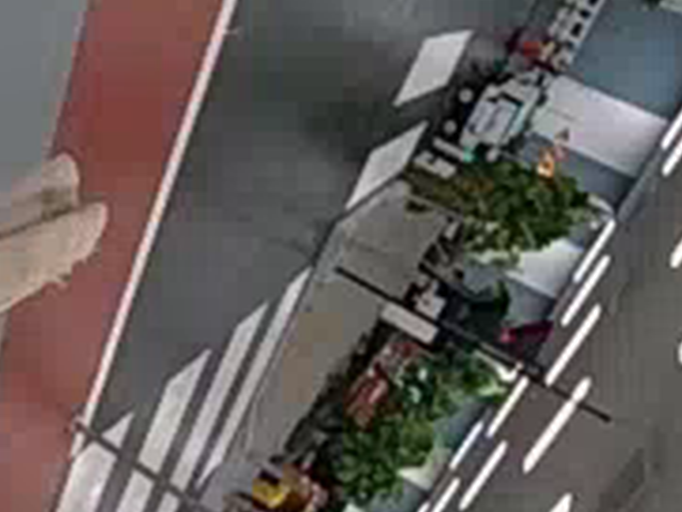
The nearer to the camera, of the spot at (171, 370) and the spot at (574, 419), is the spot at (171, 370).
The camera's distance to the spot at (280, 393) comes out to 27.7 feet.
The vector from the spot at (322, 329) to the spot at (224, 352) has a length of 11.2 feet.
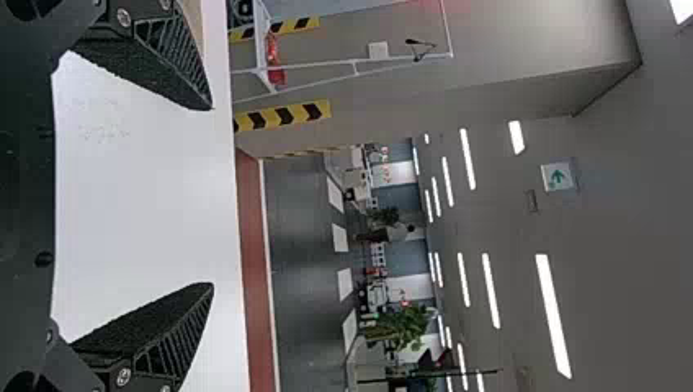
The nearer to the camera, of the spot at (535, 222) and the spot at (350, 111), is the spot at (350, 111).
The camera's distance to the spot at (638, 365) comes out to 8.2 feet.
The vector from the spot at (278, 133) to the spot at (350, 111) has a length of 1.9 feet.
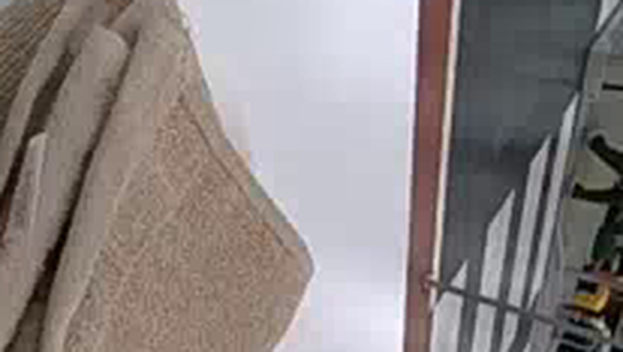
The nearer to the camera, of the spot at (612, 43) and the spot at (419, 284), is the spot at (419, 284).
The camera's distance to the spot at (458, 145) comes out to 11.9 feet.
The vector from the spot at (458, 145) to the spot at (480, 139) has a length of 1.3 feet.
